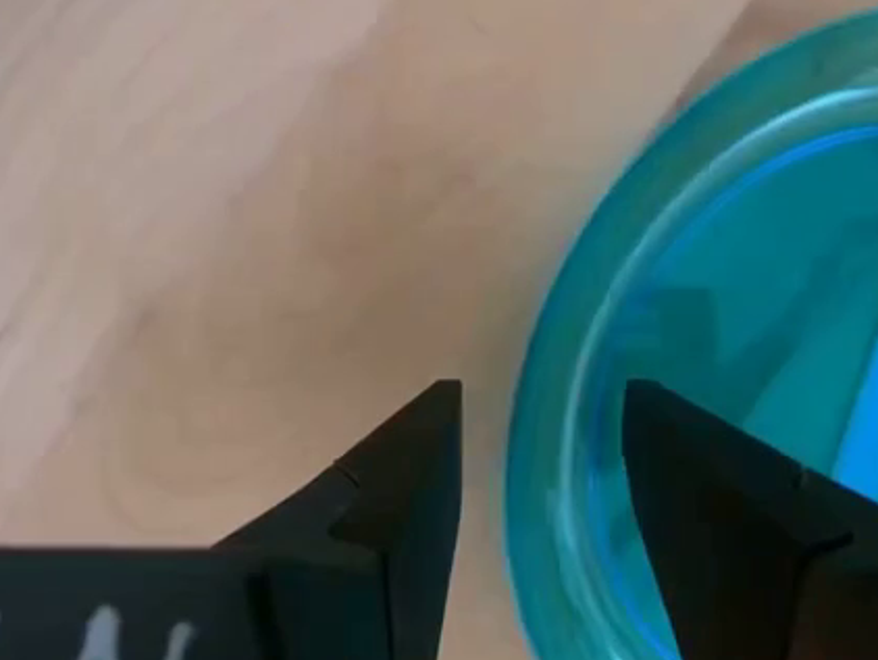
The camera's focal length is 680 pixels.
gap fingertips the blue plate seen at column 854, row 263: 0.059 m
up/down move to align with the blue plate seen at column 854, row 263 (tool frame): up by 0.023 m
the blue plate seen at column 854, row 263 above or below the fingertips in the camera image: above
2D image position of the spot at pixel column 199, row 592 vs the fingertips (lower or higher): lower
